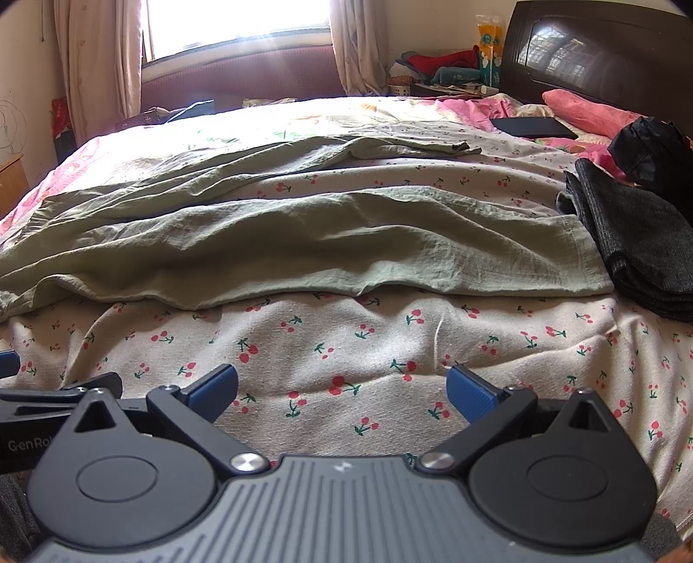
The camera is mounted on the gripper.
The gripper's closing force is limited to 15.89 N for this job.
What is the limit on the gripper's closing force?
15.89 N

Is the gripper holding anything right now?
No, its jaws are open and there is nothing between them.

Find the distance between the spot at pixel (244, 333) and the camera.
approximately 0.201 m

I'm trying to figure out if the dark flat case at (532, 127) or the spot at pixel (109, 115) is closer to the camera. Which?
the dark flat case at (532, 127)

How far apart, point to point, are the spot at pixel (180, 310) and the dark flat case at (532, 127)?
approximately 0.899 m

What's the z-distance of the pink pillow at (589, 110) from the camera?
approximately 0.489 m

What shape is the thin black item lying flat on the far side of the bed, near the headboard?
Flat and rectangular

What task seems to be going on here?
It looks like the gripper is about to handle or fold the clothing or cloth laid out on the bed.

